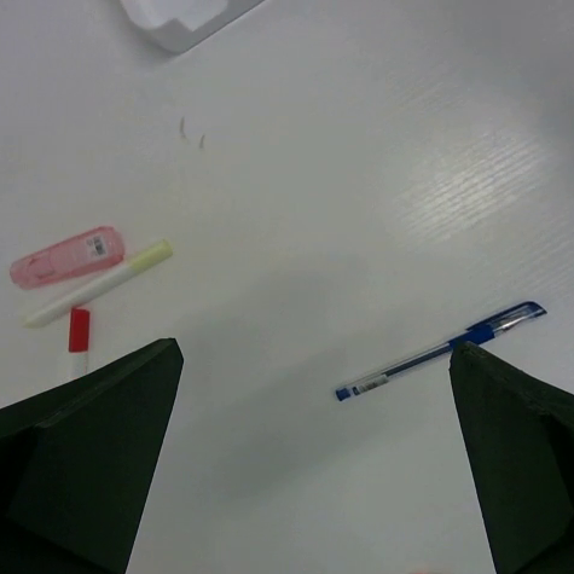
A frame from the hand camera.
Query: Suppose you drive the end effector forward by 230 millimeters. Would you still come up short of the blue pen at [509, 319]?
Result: no
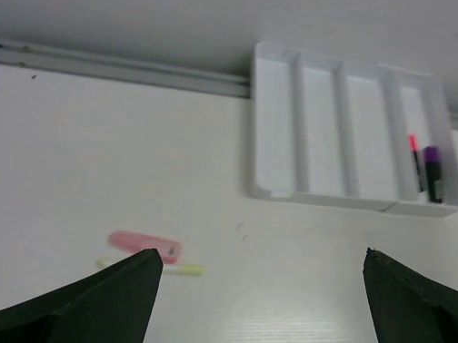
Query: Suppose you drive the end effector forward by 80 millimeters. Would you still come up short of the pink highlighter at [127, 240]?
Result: yes
